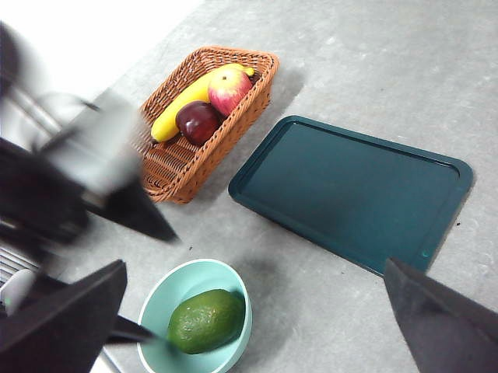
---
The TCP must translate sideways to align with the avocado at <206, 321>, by 48 mm to the left.
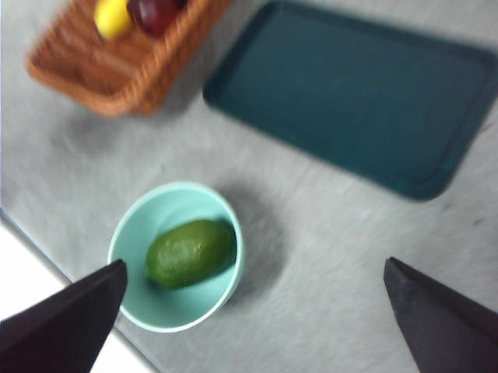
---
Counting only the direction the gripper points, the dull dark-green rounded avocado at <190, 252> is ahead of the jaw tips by 144 mm.
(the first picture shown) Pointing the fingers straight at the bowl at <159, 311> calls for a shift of 103 mm to the left and 189 mm down.
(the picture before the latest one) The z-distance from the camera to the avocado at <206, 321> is 345 mm.
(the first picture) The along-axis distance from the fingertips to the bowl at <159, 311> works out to 198 mm.
